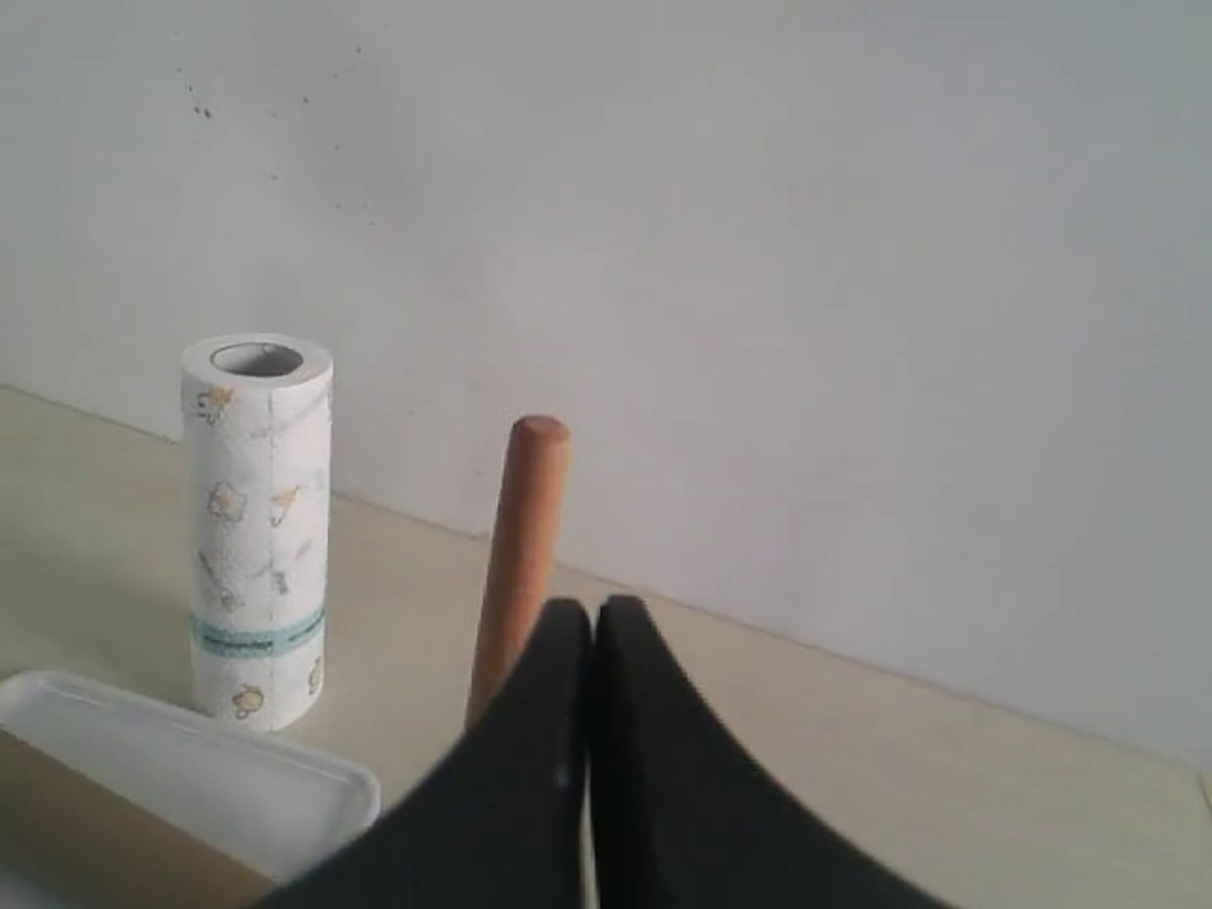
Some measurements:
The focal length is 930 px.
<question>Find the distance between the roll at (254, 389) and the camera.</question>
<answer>about 51.1cm</answer>
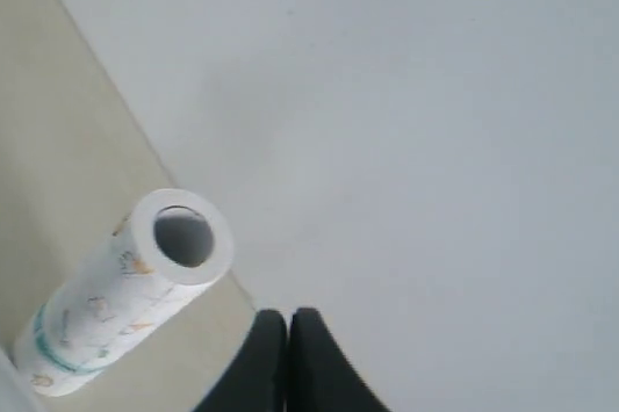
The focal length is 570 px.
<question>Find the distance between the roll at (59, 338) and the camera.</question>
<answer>about 47.2cm</answer>
